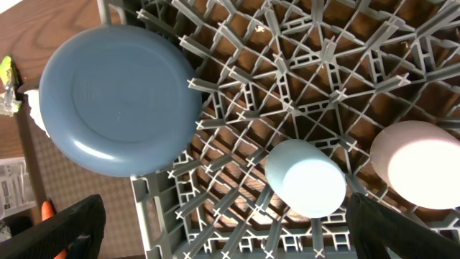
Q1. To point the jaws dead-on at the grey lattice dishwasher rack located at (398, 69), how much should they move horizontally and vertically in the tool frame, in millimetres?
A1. right 204 millimeters / up 20 millimeters

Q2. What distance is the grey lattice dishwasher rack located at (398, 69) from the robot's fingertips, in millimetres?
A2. approx 294 millimeters

